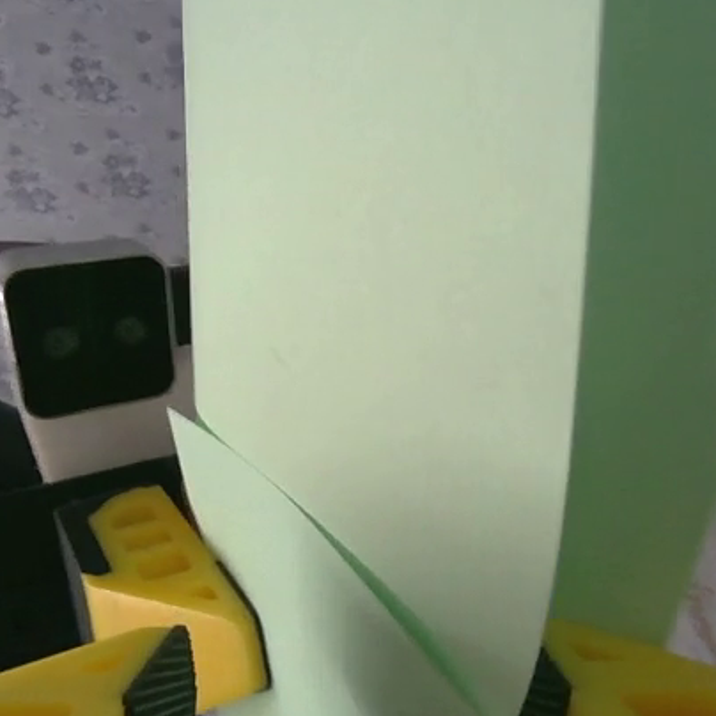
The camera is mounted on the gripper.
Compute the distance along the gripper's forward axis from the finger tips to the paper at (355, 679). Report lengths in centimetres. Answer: 1.0 centimeters
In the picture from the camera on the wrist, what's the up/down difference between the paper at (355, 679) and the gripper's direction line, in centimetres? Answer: Down: 1.5 centimeters
